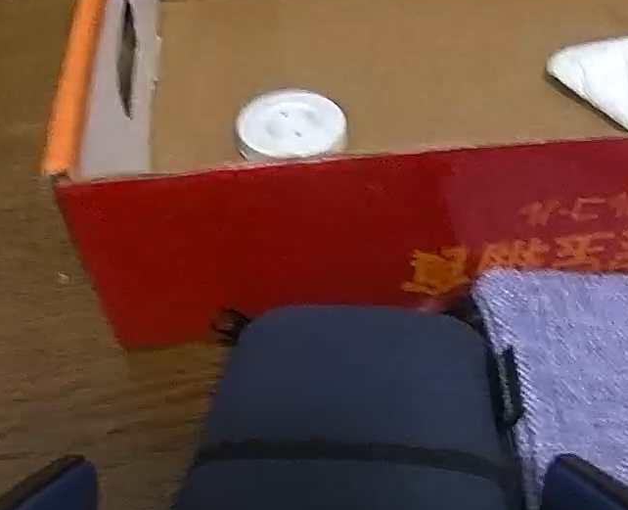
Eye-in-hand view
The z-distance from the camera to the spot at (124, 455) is 19.6 centimeters.
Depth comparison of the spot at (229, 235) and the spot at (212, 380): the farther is the spot at (212, 380).
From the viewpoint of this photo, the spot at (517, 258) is 20.4 centimeters away.
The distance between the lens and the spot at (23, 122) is 30.1 centimeters.
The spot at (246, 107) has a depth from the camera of 27.6 centimeters.
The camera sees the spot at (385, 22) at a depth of 34.1 centimeters.
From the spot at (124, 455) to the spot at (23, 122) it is 17.3 centimeters.
